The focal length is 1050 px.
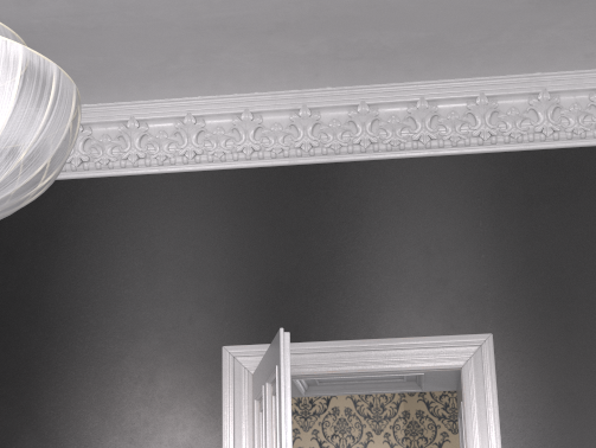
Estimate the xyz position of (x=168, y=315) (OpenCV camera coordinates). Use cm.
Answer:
(-68, 49, 556)

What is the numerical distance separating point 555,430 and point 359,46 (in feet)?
7.03

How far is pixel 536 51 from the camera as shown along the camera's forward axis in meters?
5.38

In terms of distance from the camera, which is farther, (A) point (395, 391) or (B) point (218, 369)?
(A) point (395, 391)

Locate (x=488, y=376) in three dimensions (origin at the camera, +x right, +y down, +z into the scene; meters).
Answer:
(0.96, 0.76, 5.24)

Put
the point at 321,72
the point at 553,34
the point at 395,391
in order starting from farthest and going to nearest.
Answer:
the point at 395,391, the point at 321,72, the point at 553,34

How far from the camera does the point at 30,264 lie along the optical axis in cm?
574

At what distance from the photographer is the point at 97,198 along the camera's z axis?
5.82 m

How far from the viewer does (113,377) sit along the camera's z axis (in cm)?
549

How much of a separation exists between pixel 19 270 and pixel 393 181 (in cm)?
209

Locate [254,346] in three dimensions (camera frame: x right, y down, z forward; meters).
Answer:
(-0.23, 0.64, 5.43)

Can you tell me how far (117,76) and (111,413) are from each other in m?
1.76

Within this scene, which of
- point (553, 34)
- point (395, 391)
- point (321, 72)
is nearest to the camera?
point (553, 34)

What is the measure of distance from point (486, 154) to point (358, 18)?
1127 millimetres

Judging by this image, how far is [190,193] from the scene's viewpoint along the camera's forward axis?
576 cm

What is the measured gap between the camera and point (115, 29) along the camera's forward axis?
16.6 ft

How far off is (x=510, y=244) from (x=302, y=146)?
123cm

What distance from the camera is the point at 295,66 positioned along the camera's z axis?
5.49 m

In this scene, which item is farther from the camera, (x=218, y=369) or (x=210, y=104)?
(x=210, y=104)

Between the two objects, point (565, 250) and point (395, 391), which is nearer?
point (565, 250)

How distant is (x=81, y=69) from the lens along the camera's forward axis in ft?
17.9

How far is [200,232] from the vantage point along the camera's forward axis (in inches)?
224

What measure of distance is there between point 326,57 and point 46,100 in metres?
3.01
